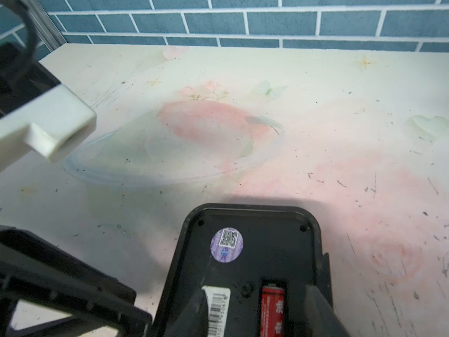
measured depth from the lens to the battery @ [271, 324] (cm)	12.8
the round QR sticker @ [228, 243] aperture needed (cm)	2.3
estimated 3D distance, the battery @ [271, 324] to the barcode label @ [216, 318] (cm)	3.2
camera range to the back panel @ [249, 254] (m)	0.153
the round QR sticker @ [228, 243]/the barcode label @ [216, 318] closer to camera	barcode label
